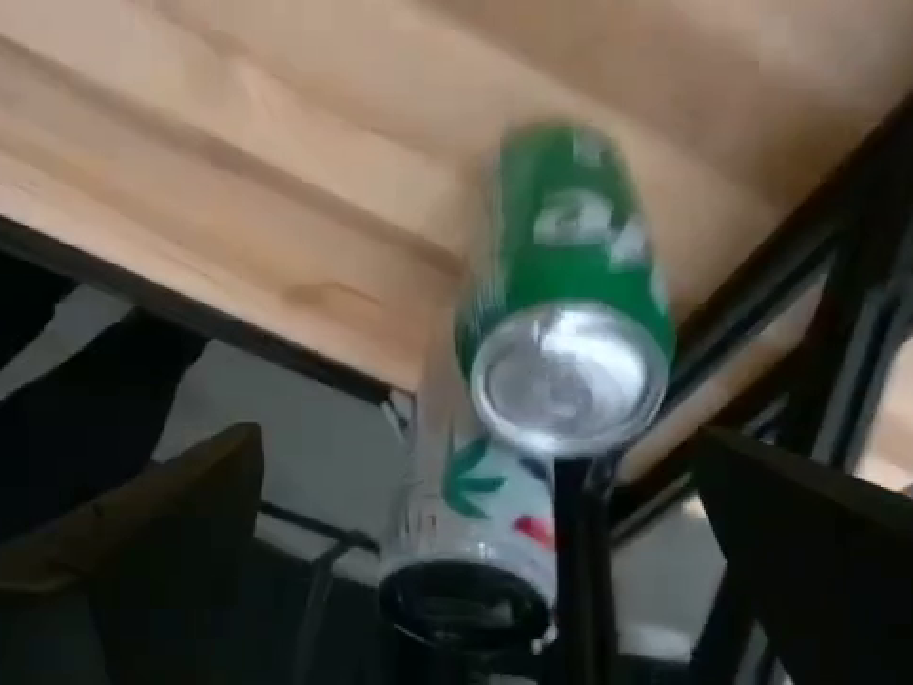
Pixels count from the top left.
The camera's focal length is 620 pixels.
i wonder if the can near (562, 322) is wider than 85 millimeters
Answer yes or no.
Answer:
No.
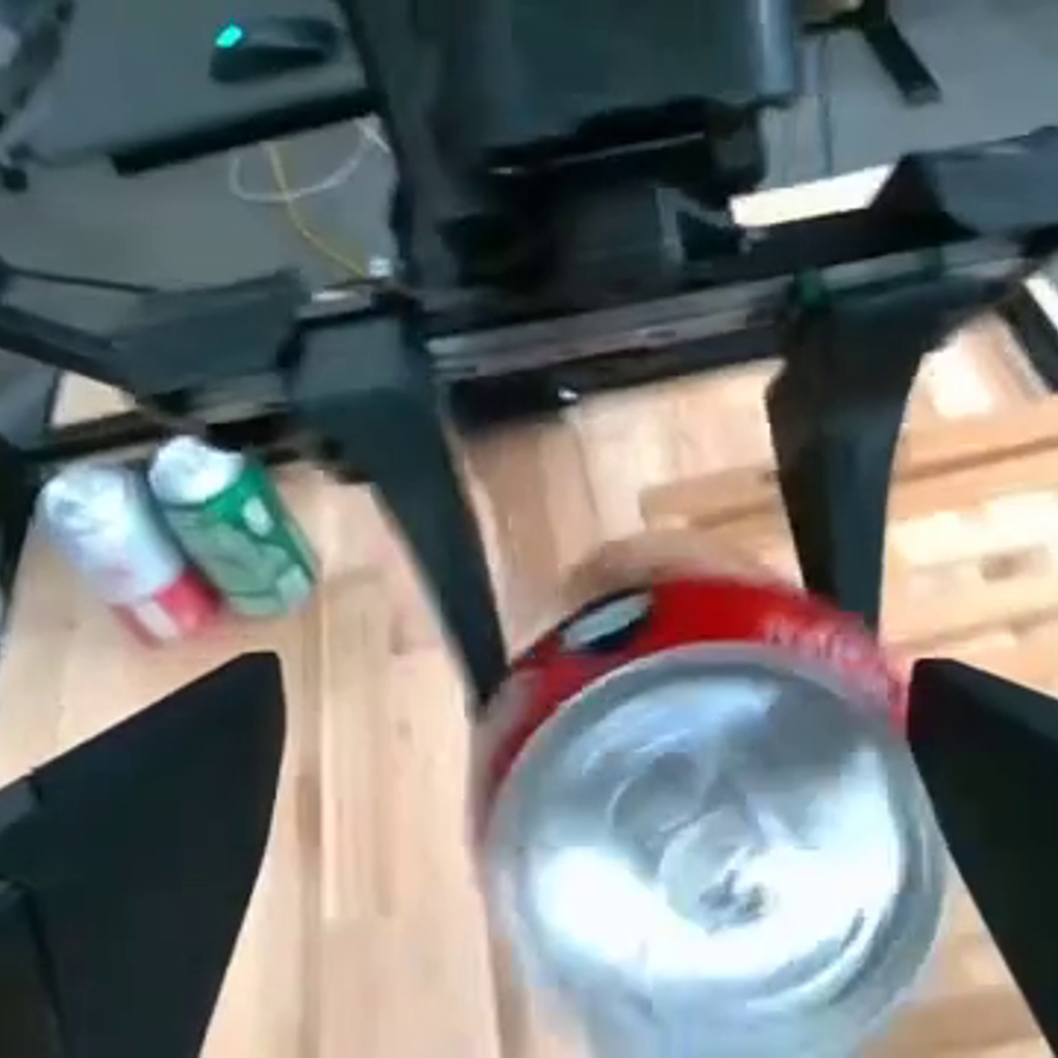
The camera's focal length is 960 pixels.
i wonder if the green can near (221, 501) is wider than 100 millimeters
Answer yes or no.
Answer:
No.
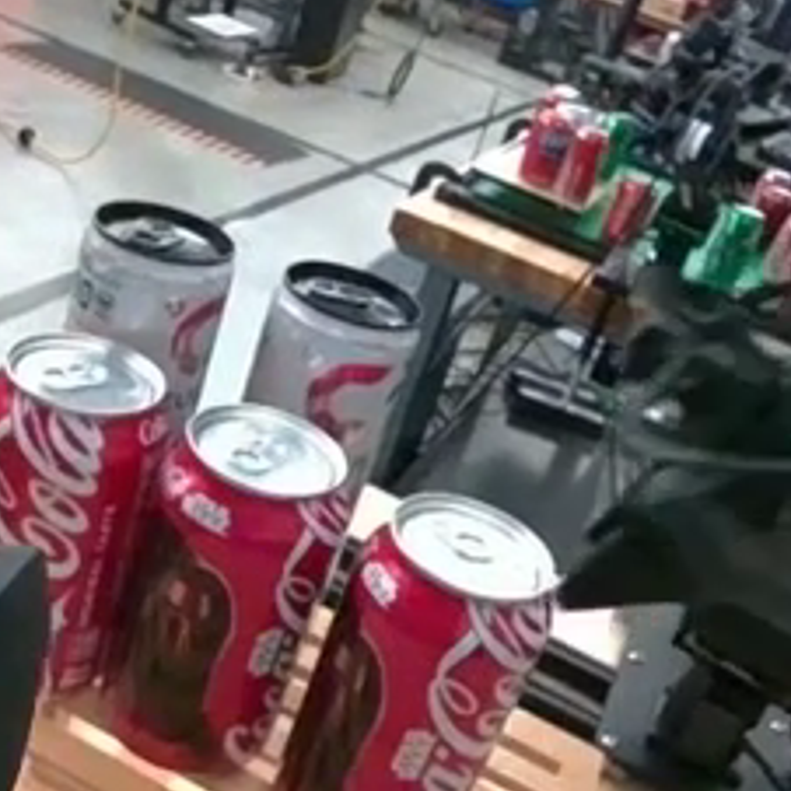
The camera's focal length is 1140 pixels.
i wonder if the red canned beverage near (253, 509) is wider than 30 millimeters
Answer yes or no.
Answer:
Yes.
